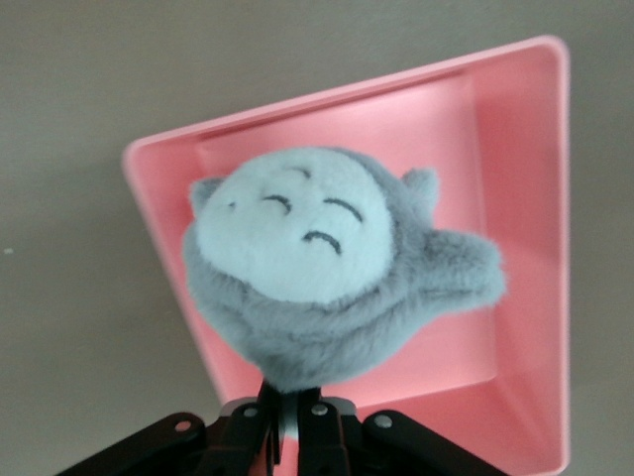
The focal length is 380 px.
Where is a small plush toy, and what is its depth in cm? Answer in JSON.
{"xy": [320, 265], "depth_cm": 10.5}
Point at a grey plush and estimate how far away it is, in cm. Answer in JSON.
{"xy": [304, 344], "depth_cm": 10.9}
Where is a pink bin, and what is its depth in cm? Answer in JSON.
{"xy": [480, 376], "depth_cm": 38.8}
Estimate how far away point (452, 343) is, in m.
0.373
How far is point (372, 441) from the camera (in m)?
0.105
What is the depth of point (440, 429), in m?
0.357
